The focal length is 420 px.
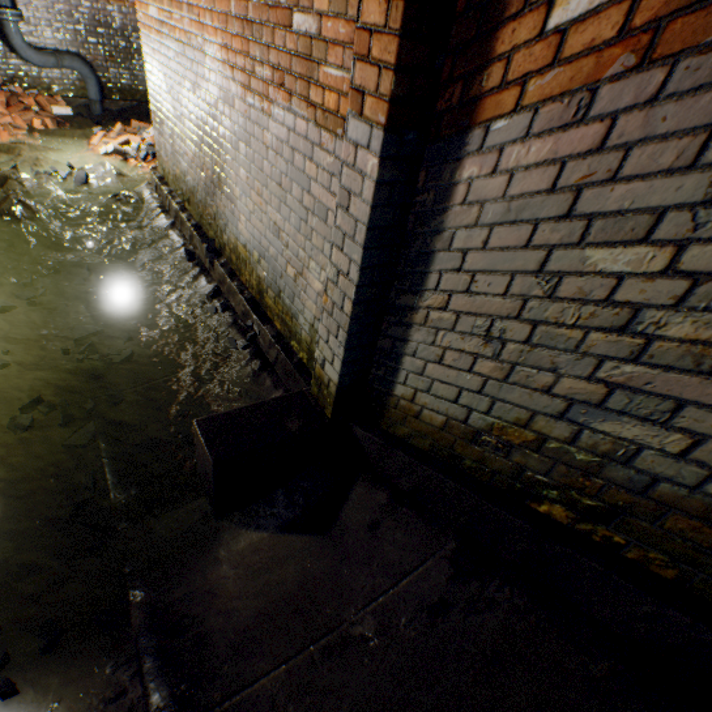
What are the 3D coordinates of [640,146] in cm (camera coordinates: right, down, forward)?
(72, -53, 112)

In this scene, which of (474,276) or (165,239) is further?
(165,239)

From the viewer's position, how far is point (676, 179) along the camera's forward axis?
1.08 m

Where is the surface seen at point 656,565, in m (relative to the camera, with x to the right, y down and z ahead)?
(0.92, 0.65, 1.31)

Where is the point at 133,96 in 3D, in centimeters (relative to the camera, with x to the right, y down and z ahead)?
(-485, -564, 911)

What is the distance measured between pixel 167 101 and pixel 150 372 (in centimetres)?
324

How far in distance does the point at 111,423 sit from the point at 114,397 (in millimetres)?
254

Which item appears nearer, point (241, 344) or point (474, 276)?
point (474, 276)

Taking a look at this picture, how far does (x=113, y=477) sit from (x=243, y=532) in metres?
1.12

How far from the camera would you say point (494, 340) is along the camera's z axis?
1.64m

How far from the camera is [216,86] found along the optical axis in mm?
3402

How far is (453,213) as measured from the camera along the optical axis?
5.47 ft

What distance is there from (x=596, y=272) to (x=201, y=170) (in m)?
4.07

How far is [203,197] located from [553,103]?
395cm

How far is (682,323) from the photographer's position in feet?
3.71

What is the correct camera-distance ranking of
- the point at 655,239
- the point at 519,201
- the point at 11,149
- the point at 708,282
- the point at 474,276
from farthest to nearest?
1. the point at 11,149
2. the point at 474,276
3. the point at 519,201
4. the point at 655,239
5. the point at 708,282

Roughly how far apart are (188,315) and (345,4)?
2.92 meters

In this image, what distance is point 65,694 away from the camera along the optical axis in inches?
64.7

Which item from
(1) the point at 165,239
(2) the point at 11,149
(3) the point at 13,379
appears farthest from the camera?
(2) the point at 11,149

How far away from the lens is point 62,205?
5475 mm

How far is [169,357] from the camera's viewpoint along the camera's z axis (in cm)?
370

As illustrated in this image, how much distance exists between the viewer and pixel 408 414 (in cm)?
221
